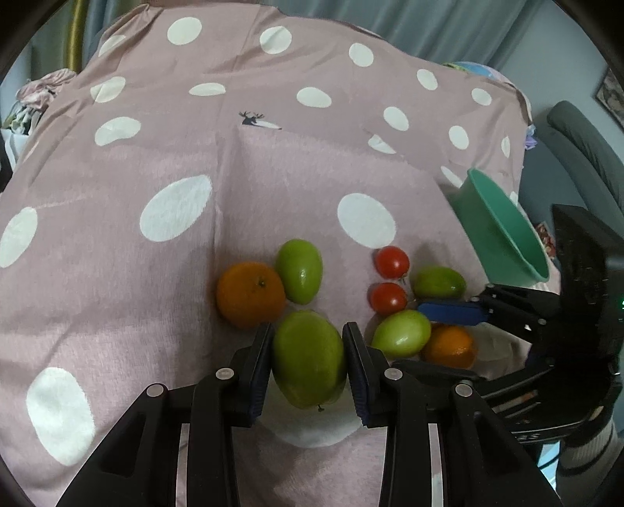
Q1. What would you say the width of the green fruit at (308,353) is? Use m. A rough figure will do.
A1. 0.03 m

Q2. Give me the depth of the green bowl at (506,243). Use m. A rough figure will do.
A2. 0.21 m

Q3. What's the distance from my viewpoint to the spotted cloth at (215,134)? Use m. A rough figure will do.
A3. 0.22 m

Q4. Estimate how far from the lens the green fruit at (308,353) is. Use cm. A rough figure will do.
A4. 9 cm

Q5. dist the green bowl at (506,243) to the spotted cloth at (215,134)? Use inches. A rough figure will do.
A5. 14 in

